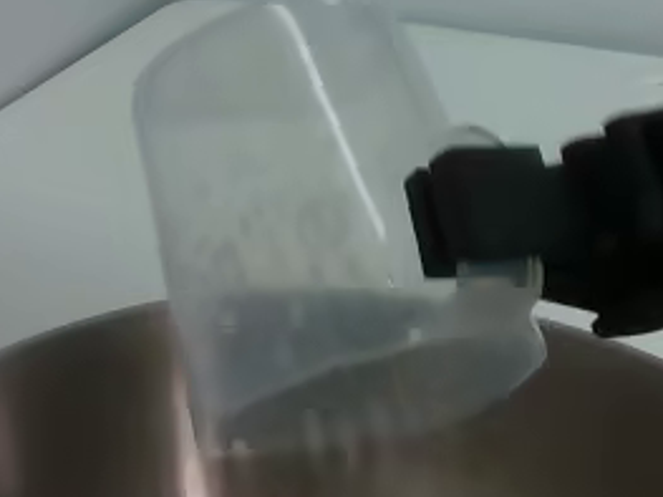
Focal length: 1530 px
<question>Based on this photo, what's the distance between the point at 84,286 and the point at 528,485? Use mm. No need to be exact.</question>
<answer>About 233 millimetres.</answer>
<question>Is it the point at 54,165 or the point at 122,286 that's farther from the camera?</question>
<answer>The point at 54,165.</answer>
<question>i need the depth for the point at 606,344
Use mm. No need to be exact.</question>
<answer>About 383 millimetres.</answer>
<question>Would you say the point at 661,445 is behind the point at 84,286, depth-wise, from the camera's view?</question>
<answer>No.</answer>
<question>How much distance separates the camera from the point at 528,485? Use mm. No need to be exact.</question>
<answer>About 389 millimetres.</answer>
